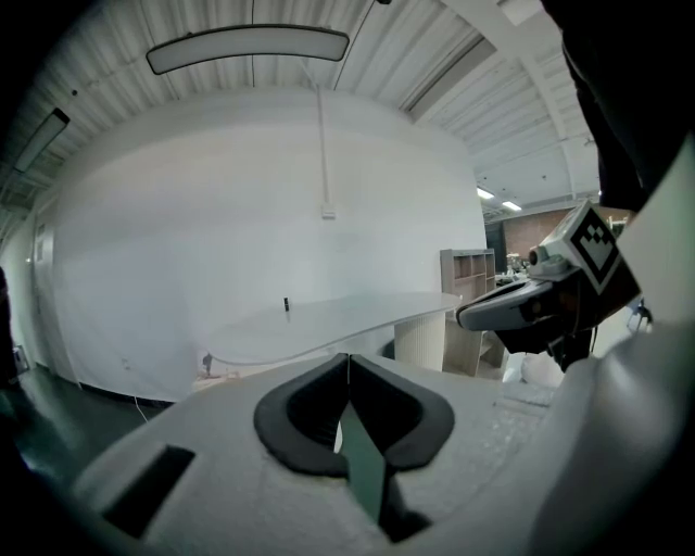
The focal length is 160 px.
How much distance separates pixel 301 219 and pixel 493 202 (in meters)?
6.100

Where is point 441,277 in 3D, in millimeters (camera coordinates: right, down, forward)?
(861, 9, 1388)

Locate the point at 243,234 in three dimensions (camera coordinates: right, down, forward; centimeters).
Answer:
(-61.0, -25.0, 85.6)

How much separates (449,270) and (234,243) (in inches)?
64.05

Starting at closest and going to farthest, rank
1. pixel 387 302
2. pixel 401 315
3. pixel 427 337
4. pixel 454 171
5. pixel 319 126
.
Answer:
pixel 401 315
pixel 427 337
pixel 387 302
pixel 319 126
pixel 454 171

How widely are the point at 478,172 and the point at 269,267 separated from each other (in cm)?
409.2

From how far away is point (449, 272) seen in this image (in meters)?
1.306

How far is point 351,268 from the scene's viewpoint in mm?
1093

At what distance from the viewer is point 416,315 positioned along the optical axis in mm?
639

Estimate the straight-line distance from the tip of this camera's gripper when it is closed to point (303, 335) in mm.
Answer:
475

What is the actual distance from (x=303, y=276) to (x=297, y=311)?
0.234 meters

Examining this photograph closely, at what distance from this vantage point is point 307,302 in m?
0.999

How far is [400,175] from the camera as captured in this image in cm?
122.7

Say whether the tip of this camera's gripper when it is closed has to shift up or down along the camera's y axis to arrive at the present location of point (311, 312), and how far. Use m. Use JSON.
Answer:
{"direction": "down", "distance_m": 0.128}

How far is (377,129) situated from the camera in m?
1.155

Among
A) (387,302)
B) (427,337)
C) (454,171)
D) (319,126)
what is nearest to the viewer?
(427,337)

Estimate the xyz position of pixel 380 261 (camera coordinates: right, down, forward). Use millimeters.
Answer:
(238, -111, 1167)

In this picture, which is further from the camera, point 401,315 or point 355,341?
point 355,341

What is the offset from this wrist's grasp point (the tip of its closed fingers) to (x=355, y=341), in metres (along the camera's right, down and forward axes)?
(0.048, 0.404, 0.994)

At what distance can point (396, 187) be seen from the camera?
1213 millimetres

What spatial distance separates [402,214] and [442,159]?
1033 millimetres

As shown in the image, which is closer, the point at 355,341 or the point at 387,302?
the point at 387,302

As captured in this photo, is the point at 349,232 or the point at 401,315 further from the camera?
the point at 349,232

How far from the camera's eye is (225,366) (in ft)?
2.305

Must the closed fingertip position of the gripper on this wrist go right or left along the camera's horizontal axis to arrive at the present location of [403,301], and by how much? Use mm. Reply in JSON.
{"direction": "right", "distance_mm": 300}

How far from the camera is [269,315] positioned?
2.558 ft

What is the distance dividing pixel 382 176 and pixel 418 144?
0.711m
